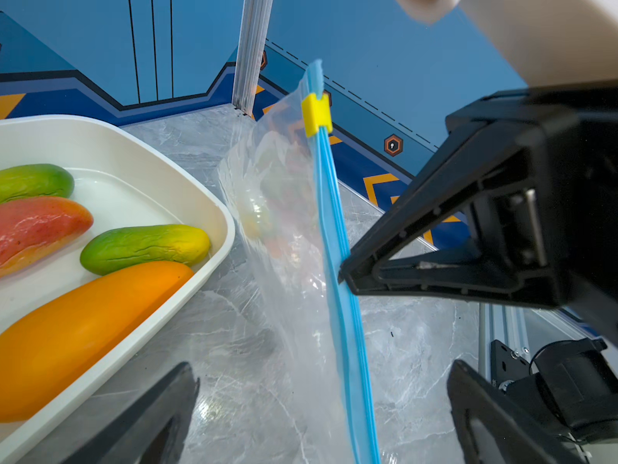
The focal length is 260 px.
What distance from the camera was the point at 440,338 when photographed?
40.1 cm

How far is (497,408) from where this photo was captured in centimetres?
6.9

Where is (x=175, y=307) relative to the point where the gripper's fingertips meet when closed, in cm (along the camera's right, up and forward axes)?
(-12.1, -1.3, 13.8)

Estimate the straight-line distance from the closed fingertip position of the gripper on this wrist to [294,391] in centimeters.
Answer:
22.5

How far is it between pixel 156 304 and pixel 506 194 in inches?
10.92

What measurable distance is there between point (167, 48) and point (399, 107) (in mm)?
465

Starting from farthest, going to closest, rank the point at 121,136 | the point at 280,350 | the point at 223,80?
the point at 223,80
the point at 121,136
the point at 280,350

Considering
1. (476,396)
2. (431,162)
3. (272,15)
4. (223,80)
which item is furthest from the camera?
(223,80)

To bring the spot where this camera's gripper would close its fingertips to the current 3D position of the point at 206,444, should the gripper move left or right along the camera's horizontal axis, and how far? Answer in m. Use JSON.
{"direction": "left", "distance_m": 0.096}

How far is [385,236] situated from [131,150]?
1.275ft

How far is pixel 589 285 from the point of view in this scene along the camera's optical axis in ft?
0.27

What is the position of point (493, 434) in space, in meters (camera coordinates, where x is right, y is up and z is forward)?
(0.052, -0.053, 0.071)

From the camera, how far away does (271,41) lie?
61.9 centimetres

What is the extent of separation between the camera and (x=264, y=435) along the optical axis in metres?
0.26

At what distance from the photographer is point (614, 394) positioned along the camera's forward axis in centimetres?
25.1

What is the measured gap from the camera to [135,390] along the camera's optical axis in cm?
24.9

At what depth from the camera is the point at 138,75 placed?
48.2 centimetres

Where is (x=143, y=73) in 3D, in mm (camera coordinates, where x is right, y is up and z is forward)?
(-300, 272, 488)

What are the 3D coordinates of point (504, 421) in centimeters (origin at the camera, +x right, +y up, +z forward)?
(5.2, -4.7, 6.6)

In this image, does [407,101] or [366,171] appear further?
[366,171]

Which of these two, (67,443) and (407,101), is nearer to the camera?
(67,443)

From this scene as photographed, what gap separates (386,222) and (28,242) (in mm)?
345

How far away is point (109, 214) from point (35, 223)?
0.08m

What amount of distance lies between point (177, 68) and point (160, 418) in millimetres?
622

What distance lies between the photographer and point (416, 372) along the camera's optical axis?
13.82 inches

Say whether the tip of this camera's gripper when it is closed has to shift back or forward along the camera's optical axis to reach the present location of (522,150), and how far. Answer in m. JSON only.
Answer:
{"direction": "back", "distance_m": 0.019}

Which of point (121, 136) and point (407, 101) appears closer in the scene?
point (121, 136)
